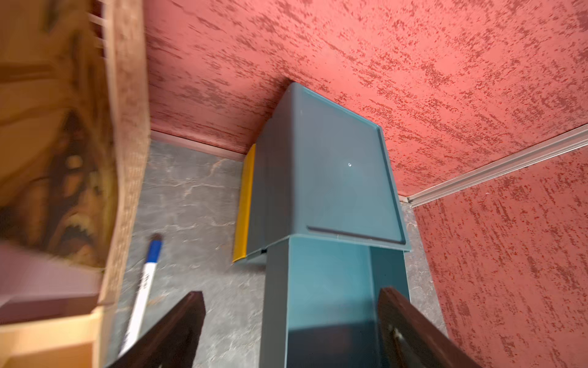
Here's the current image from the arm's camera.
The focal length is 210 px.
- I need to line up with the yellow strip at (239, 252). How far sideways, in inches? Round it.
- Left 3 inches.
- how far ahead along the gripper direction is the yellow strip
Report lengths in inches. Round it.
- ~7 inches.
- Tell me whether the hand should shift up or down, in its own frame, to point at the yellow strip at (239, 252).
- Down.
